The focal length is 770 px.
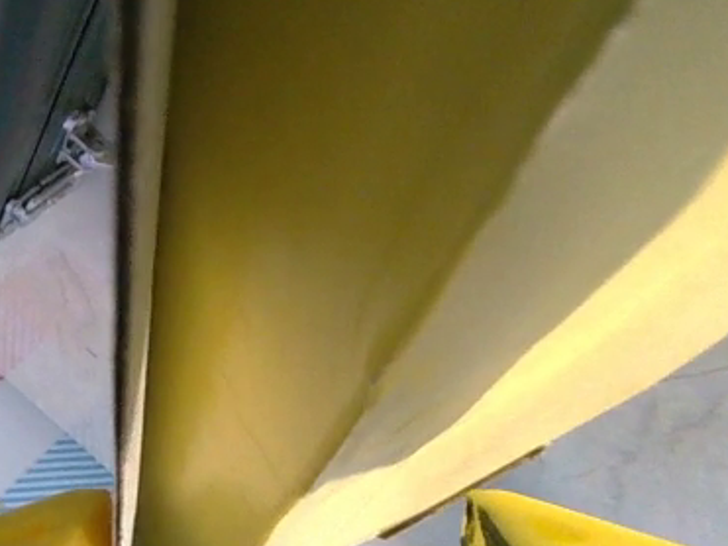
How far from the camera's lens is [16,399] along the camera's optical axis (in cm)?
74.2

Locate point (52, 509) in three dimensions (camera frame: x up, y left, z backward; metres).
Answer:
(-0.026, 0.034, -0.082)

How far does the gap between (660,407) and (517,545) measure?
0.560 feet

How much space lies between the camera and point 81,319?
0.469 m

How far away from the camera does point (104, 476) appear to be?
73.2 cm

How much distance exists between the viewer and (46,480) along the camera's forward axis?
71.2 centimetres

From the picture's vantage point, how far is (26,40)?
0.178m

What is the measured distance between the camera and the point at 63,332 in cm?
50.8

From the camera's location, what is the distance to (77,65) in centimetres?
20.7

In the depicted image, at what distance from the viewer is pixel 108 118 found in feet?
0.883

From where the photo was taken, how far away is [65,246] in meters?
0.409

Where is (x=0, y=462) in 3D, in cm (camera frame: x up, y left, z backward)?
(-18.1, 34.6, -70.8)

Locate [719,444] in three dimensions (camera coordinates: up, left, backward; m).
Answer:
(-0.048, -0.099, -0.229)

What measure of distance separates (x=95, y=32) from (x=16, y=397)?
641mm
